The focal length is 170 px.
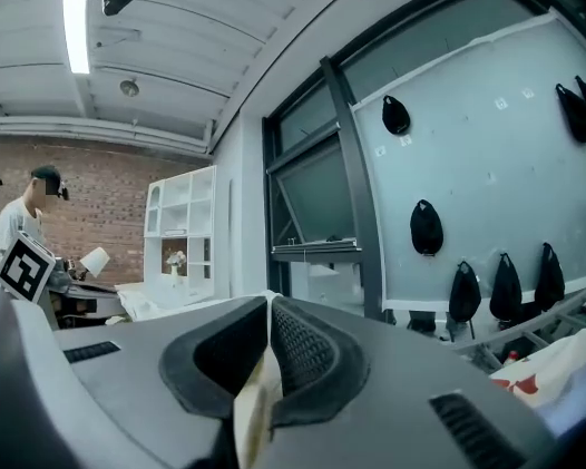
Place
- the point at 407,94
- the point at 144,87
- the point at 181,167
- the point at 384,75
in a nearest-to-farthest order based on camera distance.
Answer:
the point at 407,94, the point at 384,75, the point at 144,87, the point at 181,167

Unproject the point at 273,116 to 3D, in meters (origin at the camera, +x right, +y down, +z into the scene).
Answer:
(-0.191, -1.329, 1.632)

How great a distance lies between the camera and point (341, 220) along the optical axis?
4.011 feet

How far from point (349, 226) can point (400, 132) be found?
67.6cm

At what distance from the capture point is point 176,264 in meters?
1.483

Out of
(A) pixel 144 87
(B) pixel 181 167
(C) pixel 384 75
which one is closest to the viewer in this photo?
(C) pixel 384 75

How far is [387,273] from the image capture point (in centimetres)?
87.4

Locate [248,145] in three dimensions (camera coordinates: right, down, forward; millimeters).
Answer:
(-427, -890, 1509)

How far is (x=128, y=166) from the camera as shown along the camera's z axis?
149.9cm

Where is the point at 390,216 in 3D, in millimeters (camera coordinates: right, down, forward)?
(527, -85, 866)

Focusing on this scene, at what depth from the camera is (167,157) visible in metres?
1.867

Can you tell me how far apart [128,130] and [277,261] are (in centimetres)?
233.1

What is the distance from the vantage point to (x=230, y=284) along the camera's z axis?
1510mm

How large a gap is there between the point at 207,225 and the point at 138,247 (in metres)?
1.106

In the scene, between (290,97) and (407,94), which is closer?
(407,94)

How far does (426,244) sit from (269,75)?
1.745 m

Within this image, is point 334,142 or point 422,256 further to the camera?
point 334,142

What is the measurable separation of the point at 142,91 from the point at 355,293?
9.730ft

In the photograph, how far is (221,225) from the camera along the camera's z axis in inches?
56.48

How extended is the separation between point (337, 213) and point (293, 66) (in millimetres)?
1318

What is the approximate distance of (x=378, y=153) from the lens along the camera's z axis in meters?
0.887

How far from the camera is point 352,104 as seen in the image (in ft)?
3.203

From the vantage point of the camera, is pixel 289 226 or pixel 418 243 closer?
pixel 418 243
